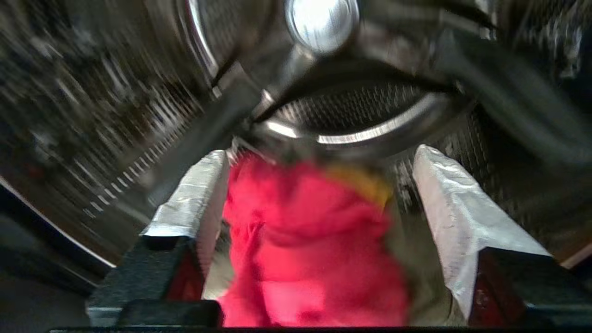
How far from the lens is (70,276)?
24.4 cm

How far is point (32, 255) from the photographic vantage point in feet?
0.755

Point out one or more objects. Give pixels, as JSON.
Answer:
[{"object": "steel drum", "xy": [351, 107]}]

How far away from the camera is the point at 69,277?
0.243 m
